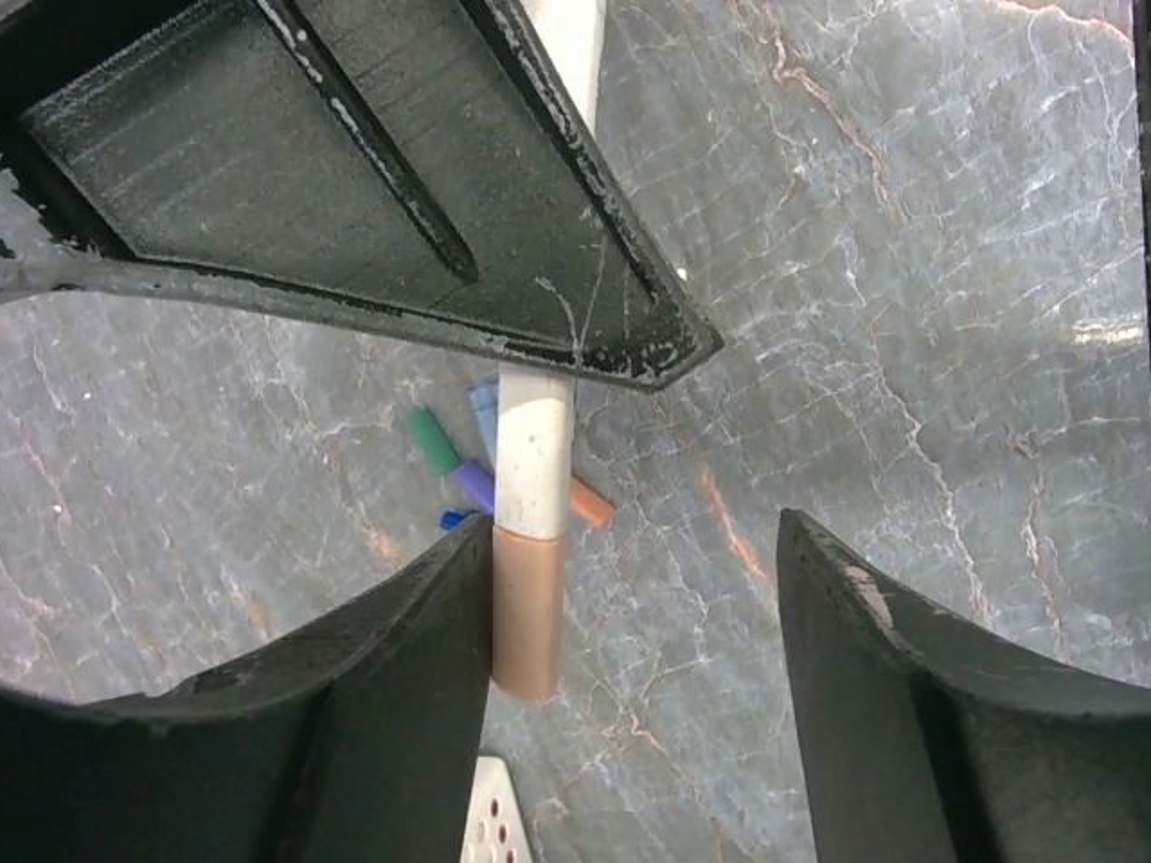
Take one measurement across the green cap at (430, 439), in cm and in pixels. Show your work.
Real size ≈ 3.2 cm
Edges: (413, 412), (451, 471)
Apparent size = √((451 - 413)² + (471 - 412)²) = 70 px
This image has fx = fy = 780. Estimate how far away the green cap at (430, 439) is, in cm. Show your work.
Depth = focal length · real size / apparent size = 780 · 3.2 / 70 = 35.7 cm
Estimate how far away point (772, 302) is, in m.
0.299
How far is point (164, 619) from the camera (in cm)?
44.0
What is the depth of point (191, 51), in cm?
9.1
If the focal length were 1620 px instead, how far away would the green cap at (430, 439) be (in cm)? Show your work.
Depth = focal length · real size / apparent size = 1620 · 3.2 / 70 = 74.1 cm
